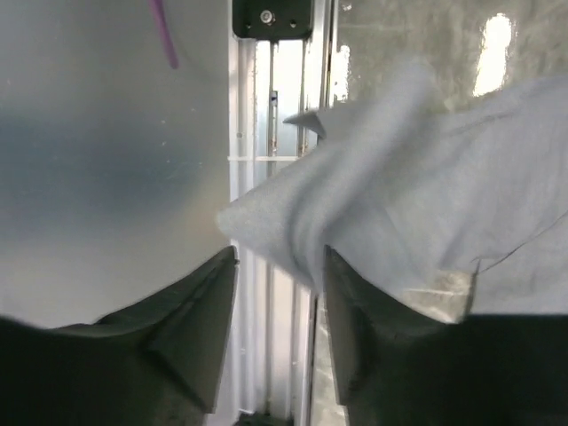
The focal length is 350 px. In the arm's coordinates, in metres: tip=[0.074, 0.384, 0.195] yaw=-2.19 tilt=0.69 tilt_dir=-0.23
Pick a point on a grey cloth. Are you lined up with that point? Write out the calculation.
Grey cloth: pixel (417, 193)
Spot straight below the gripper: (342, 189)
Error right in the image ~ 0.061 m
Error up in the image ~ -0.002 m
Image right, in the arm's axes = (cos(yaw), sin(yaw)) = (cos(-2.19), sin(-2.19)) = (-0.580, -0.814)
Image up, in the arm's axes = (-sin(yaw), cos(yaw)) = (0.814, -0.580)
Move = error right * image right + error up * image up = 0.061 * (-0.580, -0.814) + (-0.002) * (0.814, -0.580) = (-0.037, -0.048) m
New position = tip + move = (0.074, 0.384) + (-0.037, -0.048) = (0.037, 0.336) m
Distance to move = sqrt((-0.037)**2 + (-0.048)**2) = 0.061 m
Lined up (within 0.02 m)? 0.061 >= 0.02, so no
